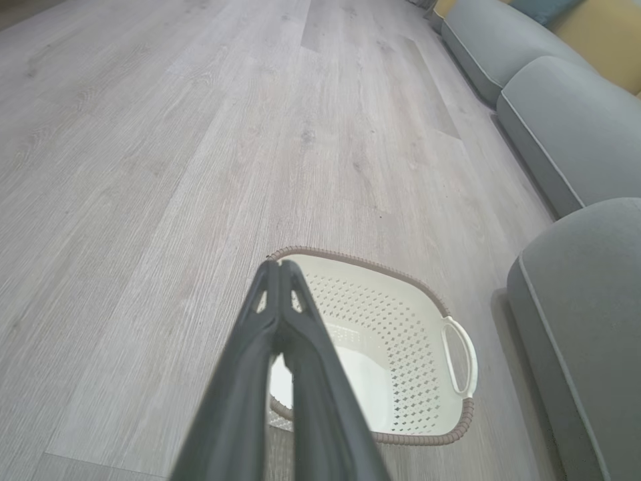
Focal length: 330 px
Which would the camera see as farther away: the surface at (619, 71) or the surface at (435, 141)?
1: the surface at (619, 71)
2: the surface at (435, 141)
1
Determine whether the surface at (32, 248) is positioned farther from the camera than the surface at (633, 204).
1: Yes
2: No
2
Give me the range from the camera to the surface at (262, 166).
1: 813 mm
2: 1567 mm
1
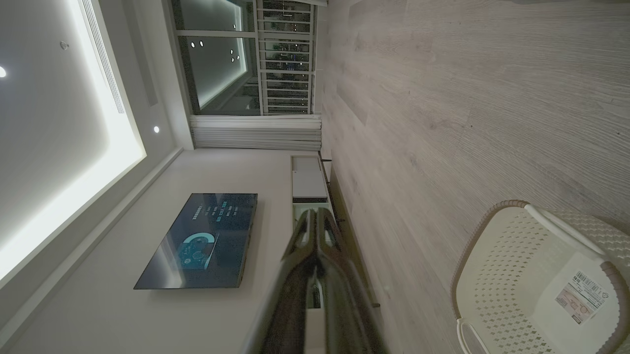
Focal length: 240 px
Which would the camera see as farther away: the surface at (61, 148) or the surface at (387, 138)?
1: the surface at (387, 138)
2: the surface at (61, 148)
2
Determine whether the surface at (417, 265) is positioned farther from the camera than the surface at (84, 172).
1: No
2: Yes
1
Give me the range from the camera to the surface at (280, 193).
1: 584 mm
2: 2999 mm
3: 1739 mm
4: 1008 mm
2
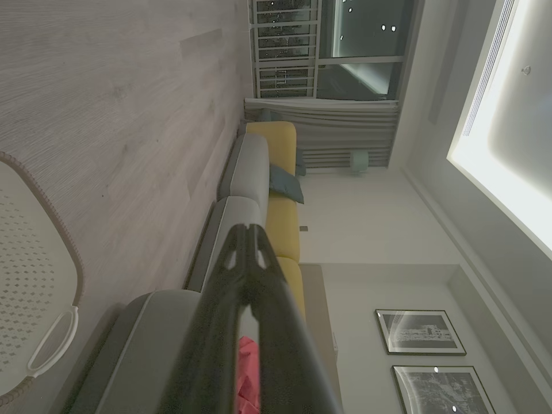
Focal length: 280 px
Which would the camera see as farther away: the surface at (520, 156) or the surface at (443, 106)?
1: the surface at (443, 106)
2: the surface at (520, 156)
1
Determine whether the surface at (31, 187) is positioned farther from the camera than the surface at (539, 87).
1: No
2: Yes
1
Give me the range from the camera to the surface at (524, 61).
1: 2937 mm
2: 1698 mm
1
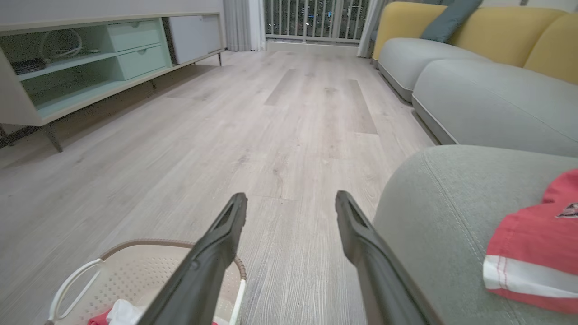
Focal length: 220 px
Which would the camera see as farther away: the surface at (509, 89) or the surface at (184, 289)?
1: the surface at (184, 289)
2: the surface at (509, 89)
2
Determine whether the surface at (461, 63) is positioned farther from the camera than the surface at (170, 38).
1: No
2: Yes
1
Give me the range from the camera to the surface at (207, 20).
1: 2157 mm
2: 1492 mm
1
